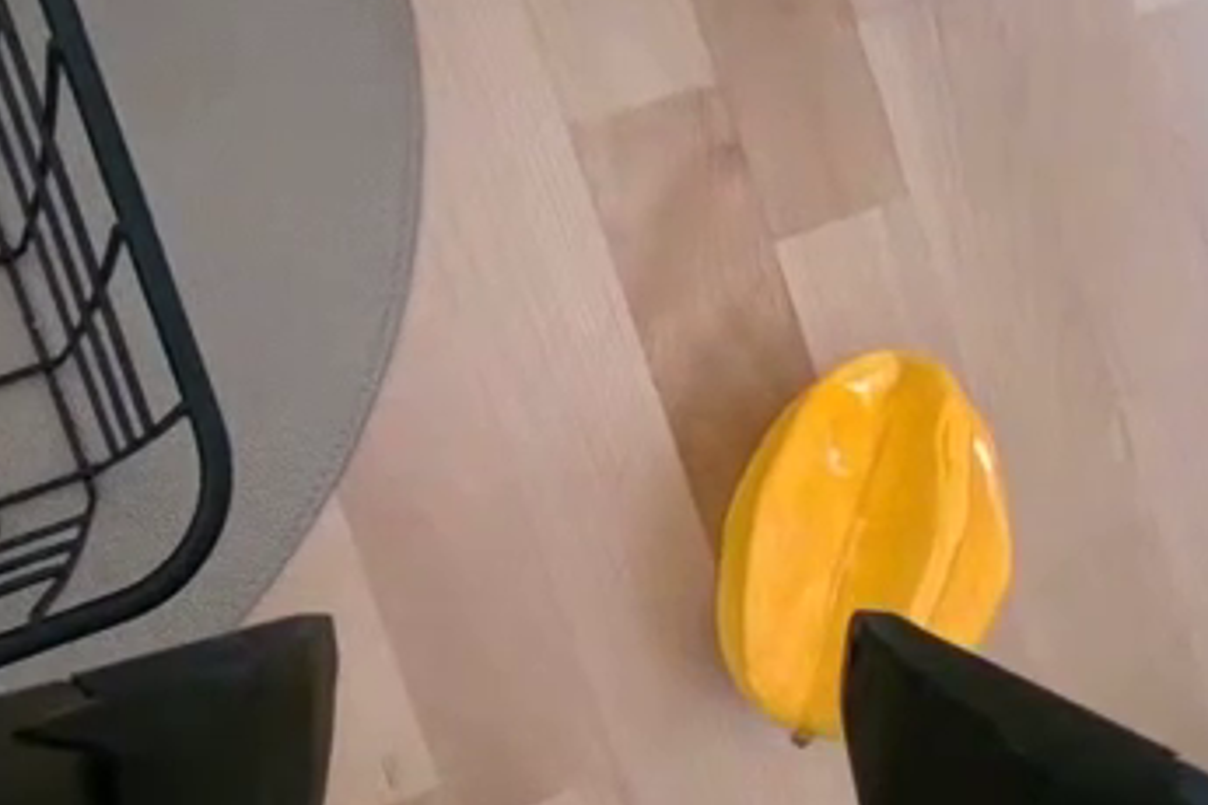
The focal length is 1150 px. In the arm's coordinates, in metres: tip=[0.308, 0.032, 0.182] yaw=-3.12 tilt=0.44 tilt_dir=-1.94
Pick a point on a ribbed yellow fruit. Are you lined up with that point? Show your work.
Ribbed yellow fruit: at (870, 505)
Where the gripper would land: (368, 595)
Gap right in the picture ~ 0.116 m
Gap up in the picture ~ 0.023 m
Picture right, in the arm's axes = (cos(yaw), sin(yaw)) = (cos(-3.12), sin(-3.12)) = (-1.000, -0.022)
Picture up, in the arm's axes = (-sin(yaw), cos(yaw)) = (0.022, -1.000)
Move = gap right * picture right + gap up * picture up = 0.116 * (-1.000, -0.022) + 0.023 * (0.022, -1.000) = (-0.115, -0.026) m
Goal = tip + move = (0.308, 0.032) + (-0.115, -0.026) = (0.193, 0.006) m
Distance to move = sqrt((-0.115)**2 + (-0.026)**2) = 0.118 m
Lined up (within 0.02 m)? 0.118 >= 0.02, so no
